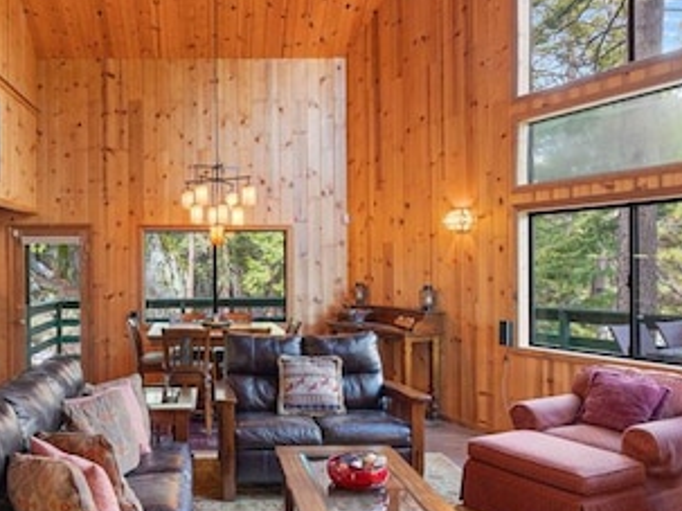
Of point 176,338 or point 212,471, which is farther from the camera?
point 176,338

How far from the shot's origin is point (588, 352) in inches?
207

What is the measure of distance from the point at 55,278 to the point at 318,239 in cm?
341

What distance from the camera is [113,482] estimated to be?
7.09 feet

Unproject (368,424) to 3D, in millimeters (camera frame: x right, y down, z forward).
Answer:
(139, 1103, 4167)

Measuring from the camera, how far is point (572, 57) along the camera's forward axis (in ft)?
18.1

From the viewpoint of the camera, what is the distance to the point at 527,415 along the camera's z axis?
4.19 meters

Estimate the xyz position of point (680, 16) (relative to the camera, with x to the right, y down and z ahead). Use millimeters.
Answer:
(2172, -1581, 4736)

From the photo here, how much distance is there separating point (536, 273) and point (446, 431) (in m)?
1.61

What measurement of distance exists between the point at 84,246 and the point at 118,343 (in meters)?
1.28

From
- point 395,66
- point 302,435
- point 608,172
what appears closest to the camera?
point 302,435

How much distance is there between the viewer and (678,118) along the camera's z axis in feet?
15.5

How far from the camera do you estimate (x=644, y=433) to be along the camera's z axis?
3.69 m

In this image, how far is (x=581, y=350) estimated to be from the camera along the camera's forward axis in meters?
5.33

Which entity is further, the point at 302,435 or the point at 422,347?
the point at 422,347

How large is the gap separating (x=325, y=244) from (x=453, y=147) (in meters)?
2.19

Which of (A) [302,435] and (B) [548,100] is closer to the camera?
(A) [302,435]

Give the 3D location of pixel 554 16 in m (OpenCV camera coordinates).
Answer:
(1.69, -1.97, 5.69)

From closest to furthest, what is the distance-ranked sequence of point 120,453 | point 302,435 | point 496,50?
point 120,453
point 302,435
point 496,50

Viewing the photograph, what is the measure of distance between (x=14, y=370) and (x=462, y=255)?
528 centimetres

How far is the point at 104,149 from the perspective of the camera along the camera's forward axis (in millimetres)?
7379

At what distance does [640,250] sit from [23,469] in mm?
4448

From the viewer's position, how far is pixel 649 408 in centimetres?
407
